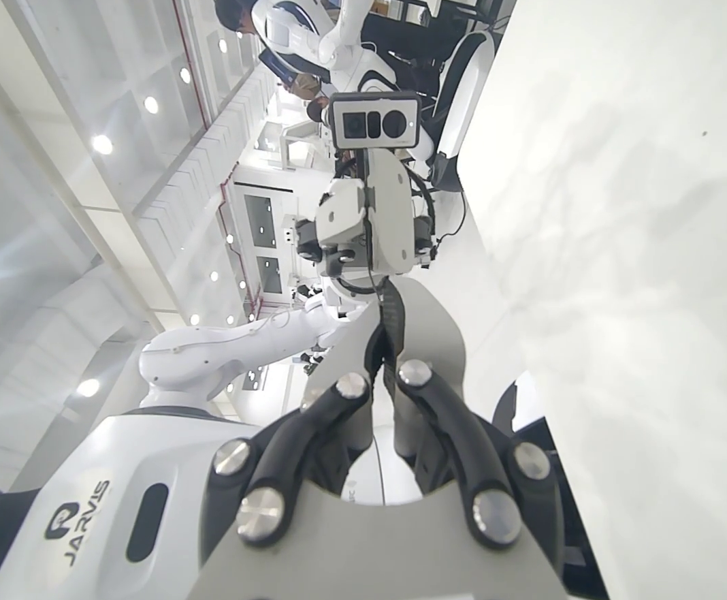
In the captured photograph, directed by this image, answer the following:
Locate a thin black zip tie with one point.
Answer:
[372,261]

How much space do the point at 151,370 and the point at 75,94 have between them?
156.89 inches

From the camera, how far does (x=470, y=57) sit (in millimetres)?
1207

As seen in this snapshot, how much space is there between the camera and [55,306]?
3.302 m

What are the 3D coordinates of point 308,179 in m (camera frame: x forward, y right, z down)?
(4.847, -0.815, -1.867)

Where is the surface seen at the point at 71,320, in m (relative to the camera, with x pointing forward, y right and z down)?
(3.424, -2.813, 0.199)

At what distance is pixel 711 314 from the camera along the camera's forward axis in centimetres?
12.7

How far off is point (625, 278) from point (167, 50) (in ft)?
17.765

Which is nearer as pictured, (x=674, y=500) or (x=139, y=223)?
(x=674, y=500)

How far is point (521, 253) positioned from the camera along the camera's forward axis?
300 millimetres

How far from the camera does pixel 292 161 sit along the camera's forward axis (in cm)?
481.0

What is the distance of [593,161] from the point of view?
20.4 centimetres

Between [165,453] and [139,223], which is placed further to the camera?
[139,223]

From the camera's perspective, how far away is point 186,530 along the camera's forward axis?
36.2 centimetres

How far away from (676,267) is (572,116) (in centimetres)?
15.9

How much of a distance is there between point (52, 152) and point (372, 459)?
4.028 meters

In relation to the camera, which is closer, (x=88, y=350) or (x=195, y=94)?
(x=88, y=350)

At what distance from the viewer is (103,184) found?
10.493 feet
